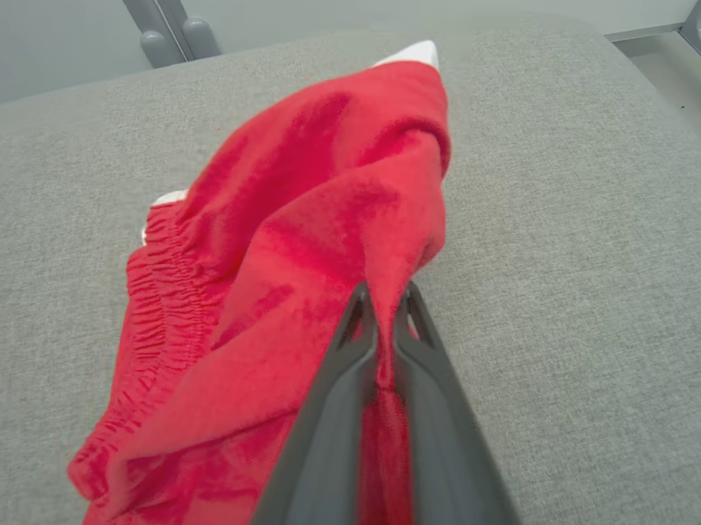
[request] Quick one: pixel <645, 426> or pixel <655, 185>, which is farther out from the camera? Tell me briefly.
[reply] Looks like pixel <655, 185>.
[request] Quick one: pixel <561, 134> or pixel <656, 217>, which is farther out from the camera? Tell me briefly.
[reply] Looks like pixel <561, 134>.
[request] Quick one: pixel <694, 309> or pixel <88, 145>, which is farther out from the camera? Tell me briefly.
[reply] Looks like pixel <88, 145>.
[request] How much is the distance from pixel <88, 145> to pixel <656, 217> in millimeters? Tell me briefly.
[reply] Around 339 millimetres, point to point.
